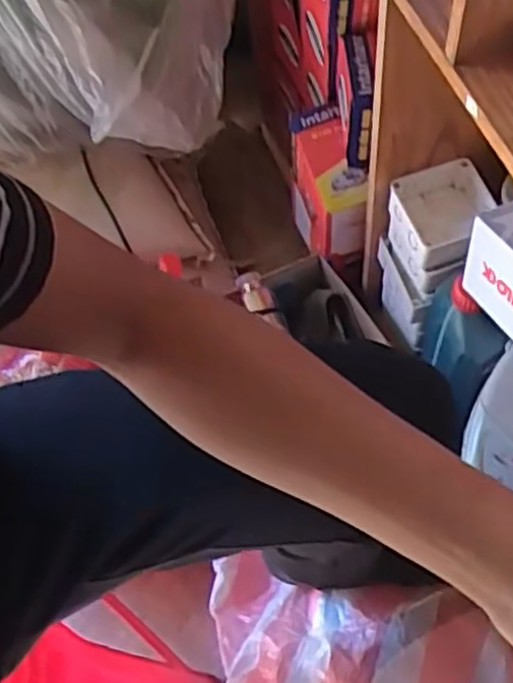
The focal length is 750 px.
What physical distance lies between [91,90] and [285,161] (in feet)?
1.463

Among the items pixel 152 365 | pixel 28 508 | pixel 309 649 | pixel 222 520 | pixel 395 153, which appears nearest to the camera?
pixel 152 365

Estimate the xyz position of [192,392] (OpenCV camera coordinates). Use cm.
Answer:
(-3.2, 2.6, 38.5)

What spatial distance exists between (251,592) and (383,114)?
23.35 inches

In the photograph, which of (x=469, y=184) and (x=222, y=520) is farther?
(x=469, y=184)

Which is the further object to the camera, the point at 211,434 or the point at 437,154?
the point at 437,154

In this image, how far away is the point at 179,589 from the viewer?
108.7 cm

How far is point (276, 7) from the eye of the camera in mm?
1171

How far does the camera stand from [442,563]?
326 millimetres

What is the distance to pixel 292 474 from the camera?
367 mm

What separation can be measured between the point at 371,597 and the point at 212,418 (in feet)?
1.665

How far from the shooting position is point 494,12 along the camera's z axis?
593 mm

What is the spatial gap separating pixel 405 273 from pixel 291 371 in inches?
25.28

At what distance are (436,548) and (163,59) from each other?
0.939 m

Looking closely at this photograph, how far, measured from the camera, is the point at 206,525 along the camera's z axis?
45.8 cm

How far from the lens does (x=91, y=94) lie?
3.440ft

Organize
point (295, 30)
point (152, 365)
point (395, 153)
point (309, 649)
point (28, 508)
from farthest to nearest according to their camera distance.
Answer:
point (295, 30), point (395, 153), point (309, 649), point (28, 508), point (152, 365)

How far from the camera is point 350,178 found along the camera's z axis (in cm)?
101.1

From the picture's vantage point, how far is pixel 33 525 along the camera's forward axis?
0.520 m

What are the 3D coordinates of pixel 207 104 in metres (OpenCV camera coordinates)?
(-0.069, -0.348, 1.129)

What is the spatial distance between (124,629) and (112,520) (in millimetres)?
533

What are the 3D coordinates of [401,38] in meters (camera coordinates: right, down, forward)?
(0.146, -0.303, 0.751)

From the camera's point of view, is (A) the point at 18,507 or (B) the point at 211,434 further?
(A) the point at 18,507
